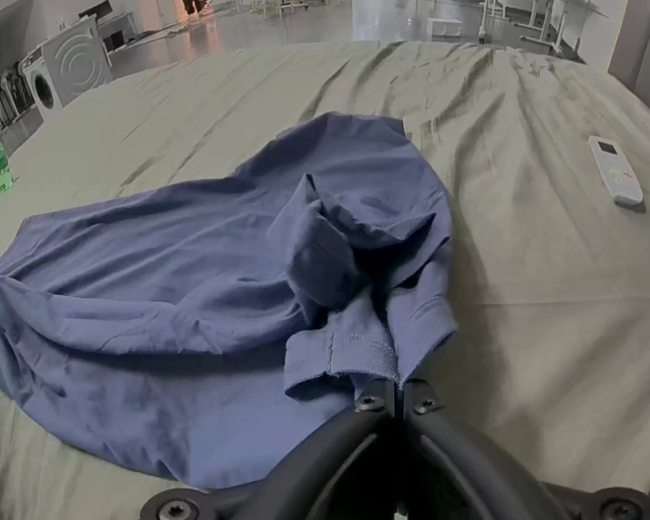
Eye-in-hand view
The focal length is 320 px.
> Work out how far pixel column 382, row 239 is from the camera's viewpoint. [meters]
0.21 meters
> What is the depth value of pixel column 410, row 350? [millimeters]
157 millimeters
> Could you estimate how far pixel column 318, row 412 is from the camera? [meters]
0.18 meters
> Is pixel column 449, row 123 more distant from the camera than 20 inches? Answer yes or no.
No
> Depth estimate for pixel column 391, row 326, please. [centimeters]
18 centimeters
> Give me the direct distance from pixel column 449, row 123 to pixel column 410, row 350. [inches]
14 inches
